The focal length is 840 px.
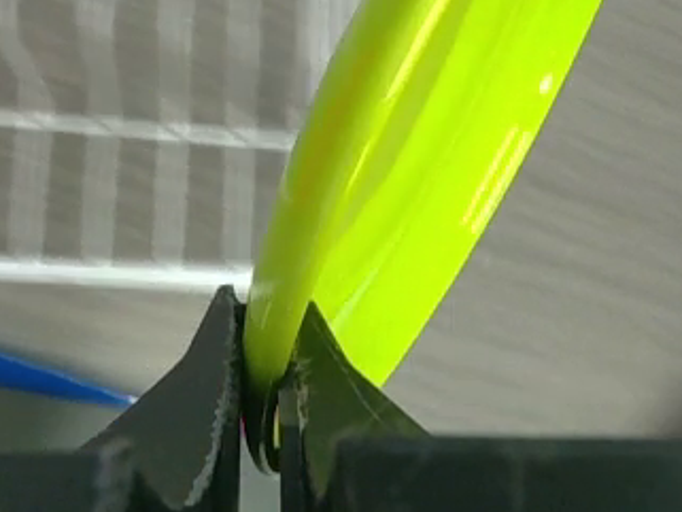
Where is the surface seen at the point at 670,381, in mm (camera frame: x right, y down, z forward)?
(176, 67, 464)

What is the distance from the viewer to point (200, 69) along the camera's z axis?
0.40 metres

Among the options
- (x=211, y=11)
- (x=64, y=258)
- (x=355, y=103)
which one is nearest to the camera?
(x=355, y=103)

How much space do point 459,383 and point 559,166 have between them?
13.2 cm

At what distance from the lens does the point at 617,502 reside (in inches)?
1.38

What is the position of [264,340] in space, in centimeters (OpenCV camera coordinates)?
(-1.0, 1.1, 11.0)

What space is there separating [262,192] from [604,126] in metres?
0.20

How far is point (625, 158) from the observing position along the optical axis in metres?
0.47

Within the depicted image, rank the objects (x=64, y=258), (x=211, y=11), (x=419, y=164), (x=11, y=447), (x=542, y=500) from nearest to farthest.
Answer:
(x=542, y=500) → (x=419, y=164) → (x=11, y=447) → (x=64, y=258) → (x=211, y=11)

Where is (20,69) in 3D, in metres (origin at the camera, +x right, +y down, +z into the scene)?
(-0.148, -0.086, 0.370)

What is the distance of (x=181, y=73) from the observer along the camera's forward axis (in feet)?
1.30

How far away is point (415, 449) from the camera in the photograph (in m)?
0.04

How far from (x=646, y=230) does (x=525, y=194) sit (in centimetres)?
7.7

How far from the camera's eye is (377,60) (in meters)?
0.09

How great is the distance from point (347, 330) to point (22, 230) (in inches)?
8.61

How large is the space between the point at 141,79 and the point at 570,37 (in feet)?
0.77

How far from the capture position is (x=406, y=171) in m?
0.19

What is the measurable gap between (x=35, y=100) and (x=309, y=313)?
0.957 ft

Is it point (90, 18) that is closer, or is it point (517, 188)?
point (90, 18)

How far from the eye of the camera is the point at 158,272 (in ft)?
1.24

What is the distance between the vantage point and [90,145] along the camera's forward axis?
1.232ft

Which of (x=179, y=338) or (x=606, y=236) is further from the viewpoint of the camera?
(x=606, y=236)
